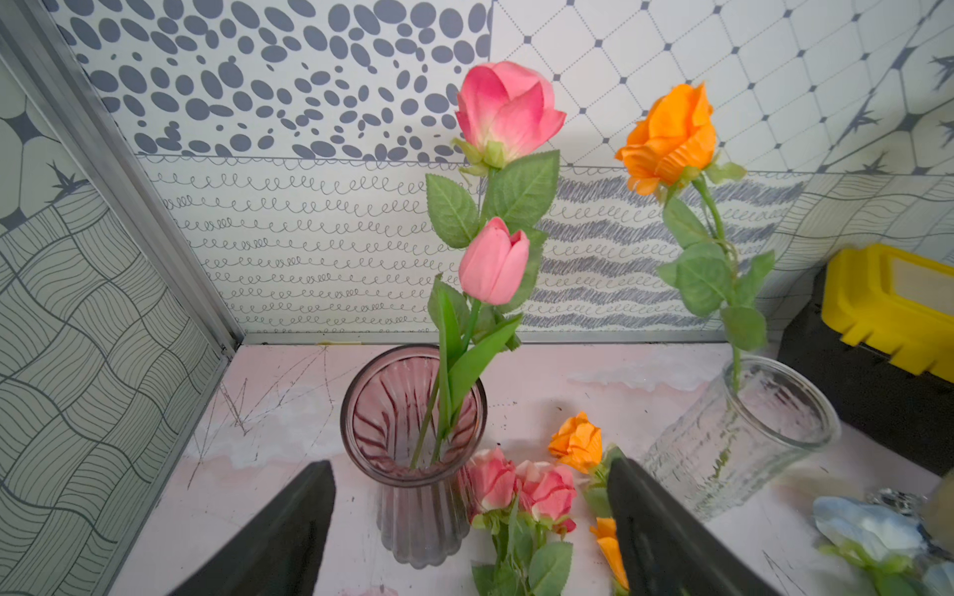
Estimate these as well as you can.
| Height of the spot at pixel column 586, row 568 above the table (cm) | 0 |
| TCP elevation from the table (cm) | 32 |
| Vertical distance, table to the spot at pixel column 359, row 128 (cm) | 29 |
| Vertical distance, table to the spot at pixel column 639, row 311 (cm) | 3 |
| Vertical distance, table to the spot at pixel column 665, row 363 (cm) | 0 |
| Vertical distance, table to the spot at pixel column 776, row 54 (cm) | 37 |
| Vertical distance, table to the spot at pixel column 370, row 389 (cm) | 20 |
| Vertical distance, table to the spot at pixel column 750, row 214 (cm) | 21 |
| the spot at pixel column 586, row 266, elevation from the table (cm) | 12 |
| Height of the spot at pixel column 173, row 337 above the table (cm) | 5 |
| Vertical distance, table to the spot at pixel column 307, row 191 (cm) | 22 |
